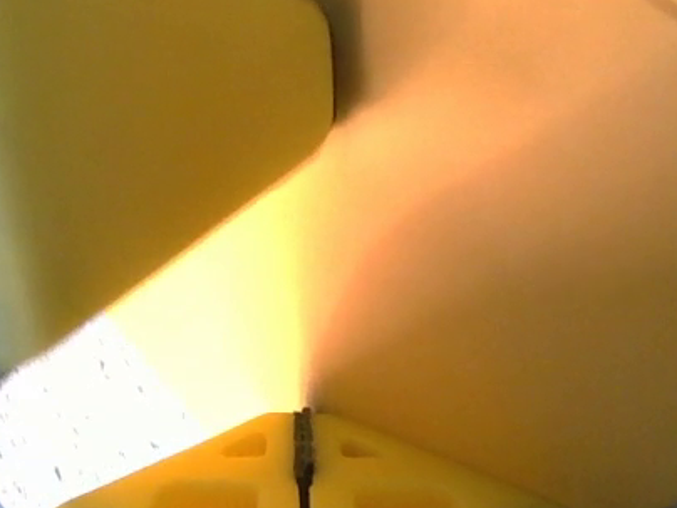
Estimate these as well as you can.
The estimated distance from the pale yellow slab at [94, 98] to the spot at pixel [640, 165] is 43mm.
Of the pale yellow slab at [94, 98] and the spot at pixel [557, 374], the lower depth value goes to the pale yellow slab at [94, 98].
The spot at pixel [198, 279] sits 101mm from the camera.
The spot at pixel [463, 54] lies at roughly 60mm from the camera.
